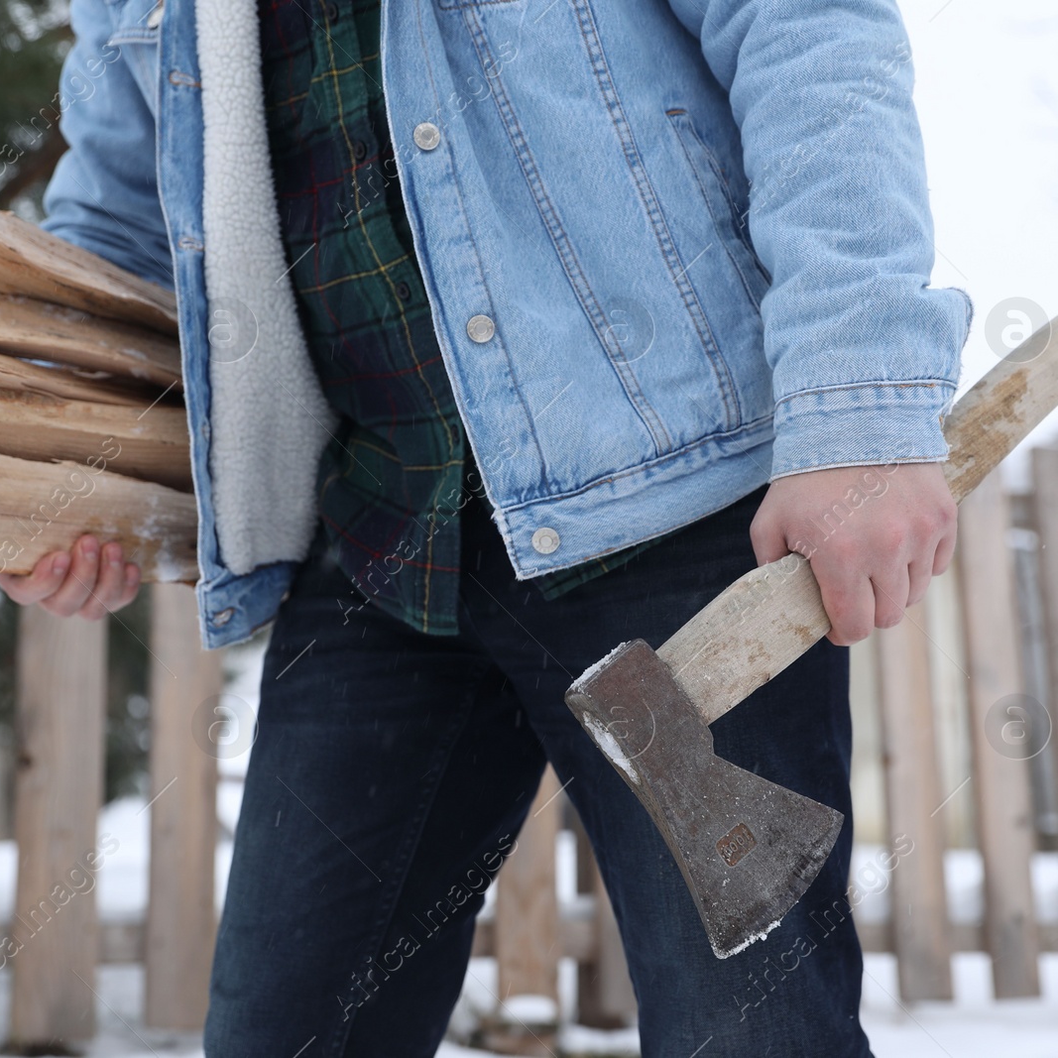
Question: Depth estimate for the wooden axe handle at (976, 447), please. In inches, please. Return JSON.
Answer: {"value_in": 33.0}

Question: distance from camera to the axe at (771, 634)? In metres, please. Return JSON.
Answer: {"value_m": 0.749}

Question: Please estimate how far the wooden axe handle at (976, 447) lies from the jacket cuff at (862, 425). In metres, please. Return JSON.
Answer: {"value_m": 0.135}

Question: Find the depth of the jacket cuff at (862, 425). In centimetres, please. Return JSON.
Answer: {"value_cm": 74.1}

